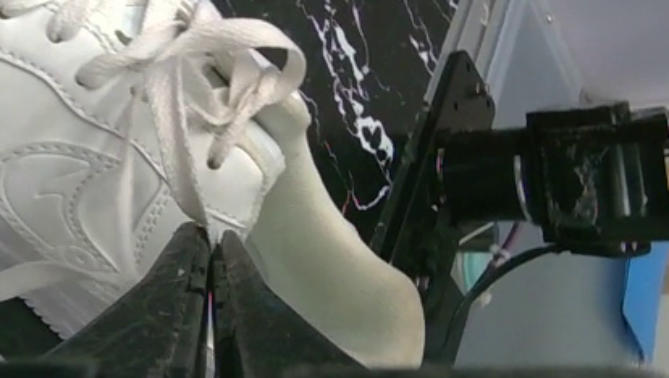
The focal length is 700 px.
<question>How far into the scene is the surface at (635, 310), counting from the camera? No need to be exact. Reply in plain English.</question>
<answer>The surface at (635, 310) sits about 34 in away.</answer>
<question>Tell me how far into the scene the surface at (621, 55) sits, measured from the camera. No need to be exact. Reply in plain English.</question>
<answer>I'd estimate 29 in.</answer>
<question>How far is the surface at (645, 189) beyond the surface at (0, 186) as seen from the camera? No need to be exact. Reply in plain English.</question>
<answer>The surface at (645, 189) is 9 in farther back.</answer>
<question>At what distance from the camera does the surface at (626, 55) appear? No need to be exact. Reply in plain English.</question>
<answer>Roughly 29 in.</answer>
<question>Measure how far the surface at (181, 36) and the surface at (626, 55) are from each other. No need to be exact. Reply in plain English.</question>
<answer>26 in</answer>
<question>Is the camera more than 42 in away from the surface at (598, 323)?</question>
<answer>no</answer>
